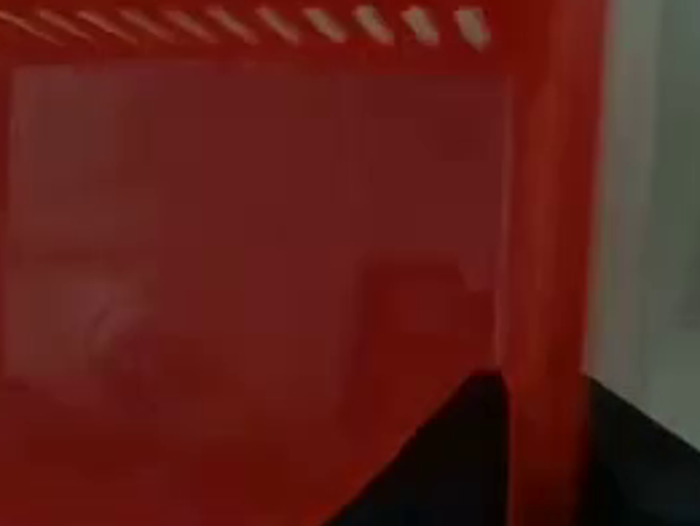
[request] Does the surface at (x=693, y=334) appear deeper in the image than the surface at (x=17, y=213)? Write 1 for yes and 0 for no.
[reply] 0
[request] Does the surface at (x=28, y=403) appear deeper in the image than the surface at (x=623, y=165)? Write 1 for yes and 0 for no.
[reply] 1
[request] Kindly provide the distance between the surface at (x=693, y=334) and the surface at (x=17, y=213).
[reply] 149 millimetres.
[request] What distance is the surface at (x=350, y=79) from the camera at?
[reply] 174 millimetres.
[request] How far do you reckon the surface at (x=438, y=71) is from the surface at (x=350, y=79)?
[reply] 18 millimetres.
